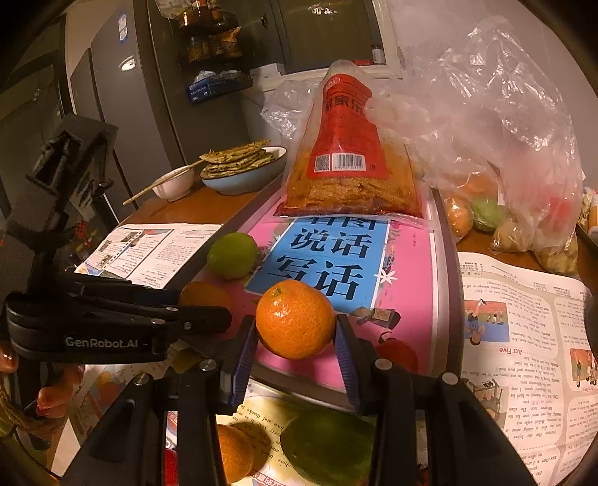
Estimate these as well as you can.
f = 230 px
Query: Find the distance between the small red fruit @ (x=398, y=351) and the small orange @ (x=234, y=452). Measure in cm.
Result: Around 10 centimeters.
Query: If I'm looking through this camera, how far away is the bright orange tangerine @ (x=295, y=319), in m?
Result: Around 0.10 meters.
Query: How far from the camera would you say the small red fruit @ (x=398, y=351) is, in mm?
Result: Around 109 millimeters.
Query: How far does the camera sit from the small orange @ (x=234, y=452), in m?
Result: Around 0.09 meters.
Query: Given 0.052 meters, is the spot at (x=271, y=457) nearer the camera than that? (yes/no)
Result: No.
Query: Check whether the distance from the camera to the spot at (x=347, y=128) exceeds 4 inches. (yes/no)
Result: Yes.
